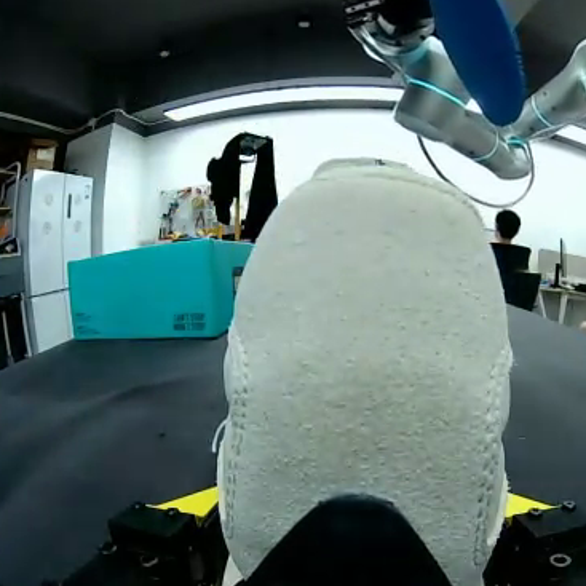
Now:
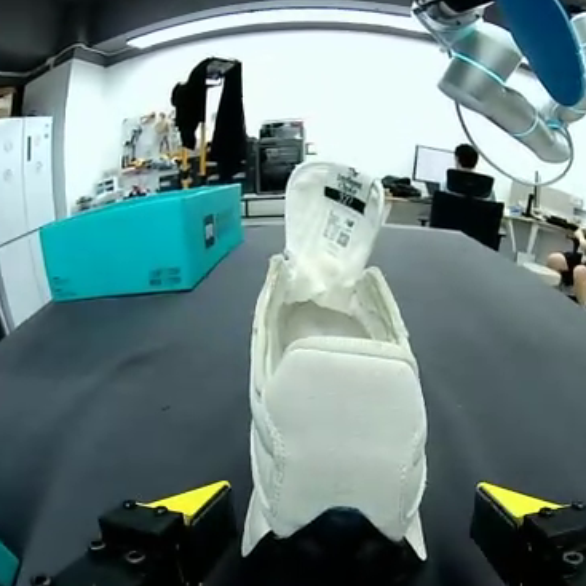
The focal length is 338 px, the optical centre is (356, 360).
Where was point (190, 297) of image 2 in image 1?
[214, 344]
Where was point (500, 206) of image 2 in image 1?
[537, 277]
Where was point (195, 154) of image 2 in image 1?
[230, 230]
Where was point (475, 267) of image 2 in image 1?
[512, 323]
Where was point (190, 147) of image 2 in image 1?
[225, 223]
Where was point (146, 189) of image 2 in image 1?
hidden
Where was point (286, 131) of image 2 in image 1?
hidden
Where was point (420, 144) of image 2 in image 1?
hidden
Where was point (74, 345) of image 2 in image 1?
[84, 374]
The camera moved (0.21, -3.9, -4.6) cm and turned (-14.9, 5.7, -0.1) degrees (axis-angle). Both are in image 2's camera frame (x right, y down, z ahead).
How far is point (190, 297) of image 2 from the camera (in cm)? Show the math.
Match in image 1: (214, 344)
Lens distortion: too large to triangulate
Depth ≈ 42.5 cm
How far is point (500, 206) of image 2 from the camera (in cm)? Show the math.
Match in image 1: (537, 277)
Lens distortion: too large to triangulate
Depth ≈ 173.8 cm
